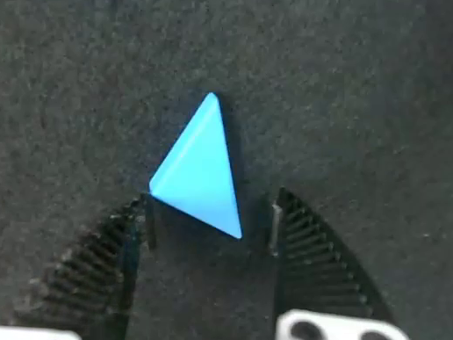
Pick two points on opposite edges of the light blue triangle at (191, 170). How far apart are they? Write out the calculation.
Physical span ≈ 2.5 cm
Opposite edges: (151, 178), (229, 164)
Apparent span = √((229 − 151)² + (178 − 164)²) = 79 px
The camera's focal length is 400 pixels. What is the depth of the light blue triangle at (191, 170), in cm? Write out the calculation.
Distance from the camera = focal length × physical span ÷ apparent span = 400 × 2.5 ÷ 79 = 12.7 cm
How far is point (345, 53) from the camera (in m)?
0.122
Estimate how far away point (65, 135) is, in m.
0.122
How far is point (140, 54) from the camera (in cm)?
11.5
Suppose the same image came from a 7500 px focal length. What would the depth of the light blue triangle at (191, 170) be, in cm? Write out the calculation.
Distance from the camera = focal length × physical span ÷ apparent span = 7500 × 2.5 ÷ 79 = 237.3 cm
